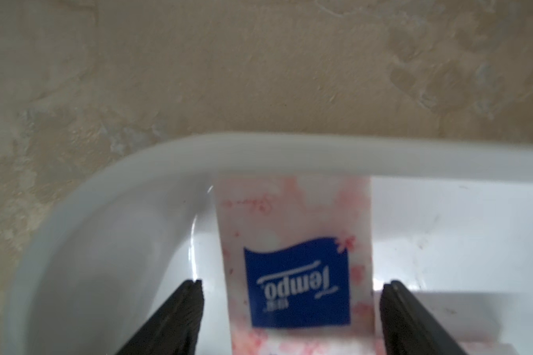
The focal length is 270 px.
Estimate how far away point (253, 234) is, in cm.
8.0
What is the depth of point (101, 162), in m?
0.11
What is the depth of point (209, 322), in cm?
11.9
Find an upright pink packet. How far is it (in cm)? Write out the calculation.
Position in the image: (297, 242)
Endpoints: (226, 284), (371, 278)
Span in the image = √((371 − 226)² + (284 − 278)²) = 145 px
Physical span ≈ 4.5 cm
Distance from the camera = focal length × physical span ÷ span in the image = 270 × 4.5 ÷ 145 = 8.4 cm
